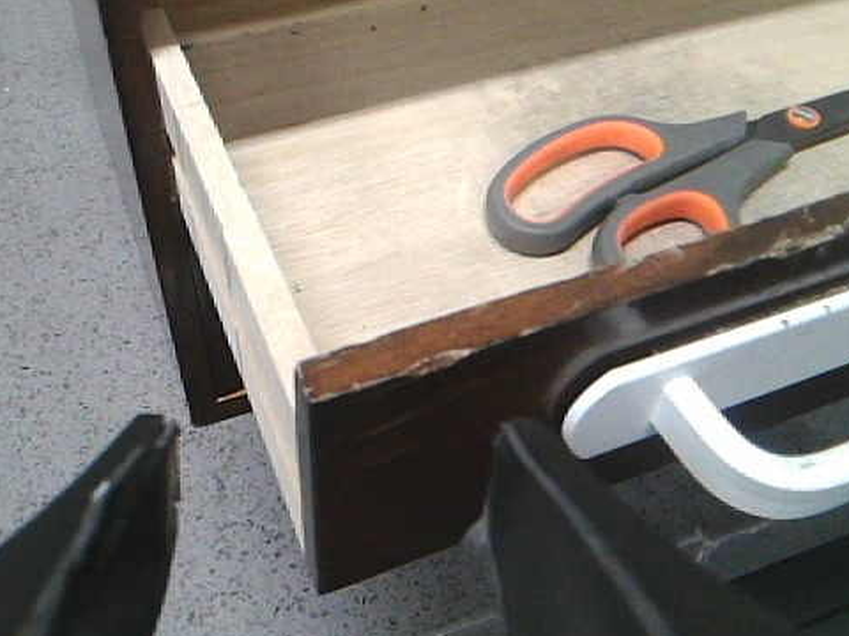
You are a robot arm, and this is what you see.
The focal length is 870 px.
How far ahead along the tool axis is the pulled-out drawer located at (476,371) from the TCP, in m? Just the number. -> 0.043
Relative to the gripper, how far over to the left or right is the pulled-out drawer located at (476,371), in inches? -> right: 1.1
